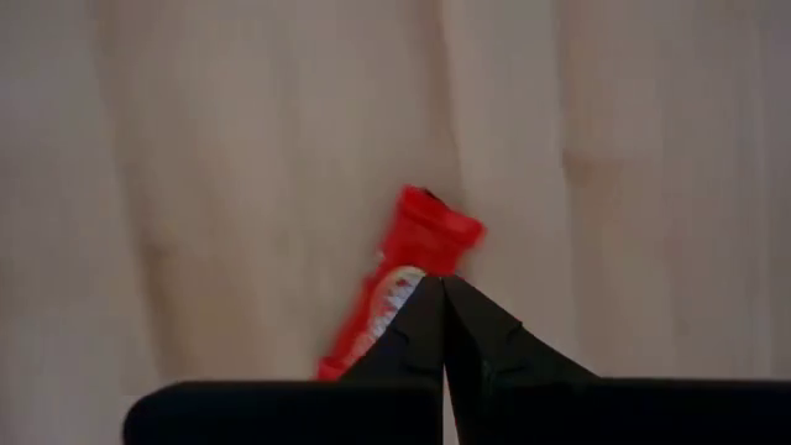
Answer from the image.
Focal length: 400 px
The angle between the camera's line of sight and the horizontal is 86 deg.
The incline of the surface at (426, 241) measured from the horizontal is 4 deg.
